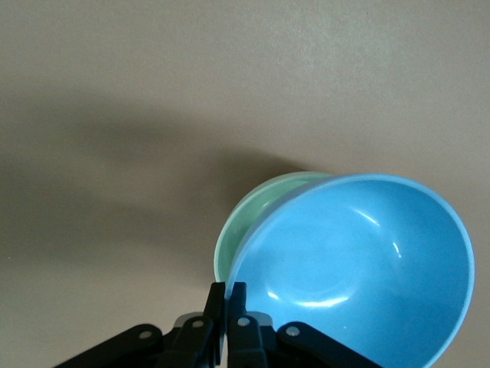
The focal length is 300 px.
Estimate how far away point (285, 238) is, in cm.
18.1
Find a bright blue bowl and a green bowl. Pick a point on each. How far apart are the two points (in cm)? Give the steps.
Bright blue bowl: pixel (361, 257), depth ≈ 18.3 cm
Green bowl: pixel (256, 202), depth ≈ 19.6 cm
Gap in the image plane ≈ 7.3 cm
Depth gap = 19.6 - 18.3 = 1.3 cm
Distance = √(gap in the image plane² + depth gap²) = √(7.3² + 1.3²) = 7.4 cm
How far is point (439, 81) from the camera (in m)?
0.231
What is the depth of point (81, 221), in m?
0.250
